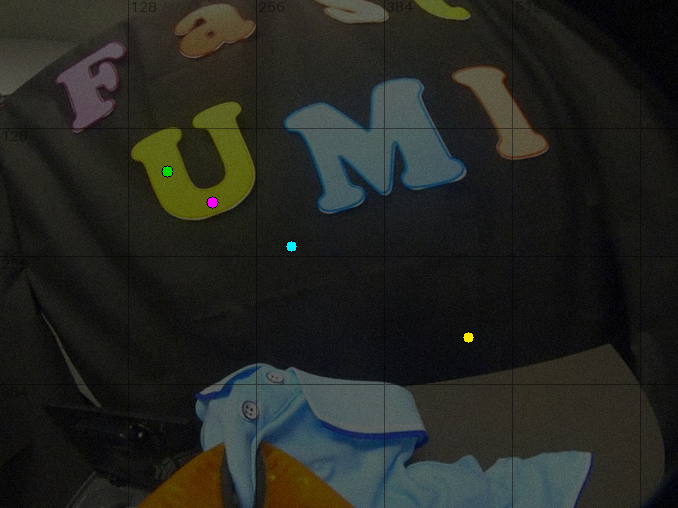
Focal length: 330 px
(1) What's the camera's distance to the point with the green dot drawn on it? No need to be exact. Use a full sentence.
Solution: The distance between the camera and the point with the green dot drawn on it comes out to 767 millimeters.
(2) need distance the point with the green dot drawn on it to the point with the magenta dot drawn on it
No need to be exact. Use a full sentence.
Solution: The Euclidean distance from the point with the green dot drawn on it to the point with the magenta dot drawn on it measures 162 millimeters.
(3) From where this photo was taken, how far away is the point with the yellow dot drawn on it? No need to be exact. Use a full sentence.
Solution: The depth of the point with the yellow dot drawn on it is 840 millimeters.
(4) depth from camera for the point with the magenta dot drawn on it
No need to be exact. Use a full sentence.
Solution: The distance between the lens and the point with the magenta dot drawn on it is 790 millimeters.
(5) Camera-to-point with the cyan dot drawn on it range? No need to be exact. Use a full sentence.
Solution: Looking through the camera, the point with the cyan dot drawn on it is about 812 millimeters away.
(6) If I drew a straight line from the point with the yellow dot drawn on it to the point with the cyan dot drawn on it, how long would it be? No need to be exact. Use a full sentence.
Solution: The direct distance between the point with the yellow dot drawn on it and the point with the cyan dot drawn on it works out to 545 millimeters.
